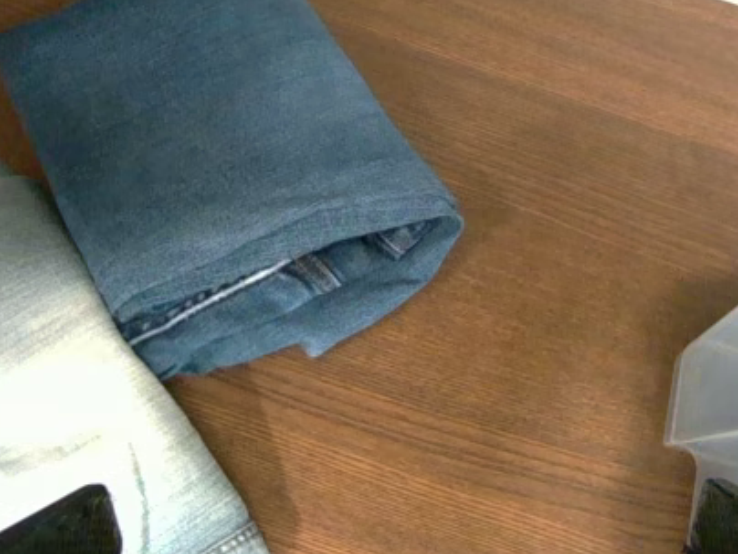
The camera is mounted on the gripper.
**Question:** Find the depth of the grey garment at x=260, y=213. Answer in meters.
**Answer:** 0.298 m.

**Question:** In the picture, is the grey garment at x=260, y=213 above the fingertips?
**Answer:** Yes.

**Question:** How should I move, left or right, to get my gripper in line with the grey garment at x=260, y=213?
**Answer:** Left.

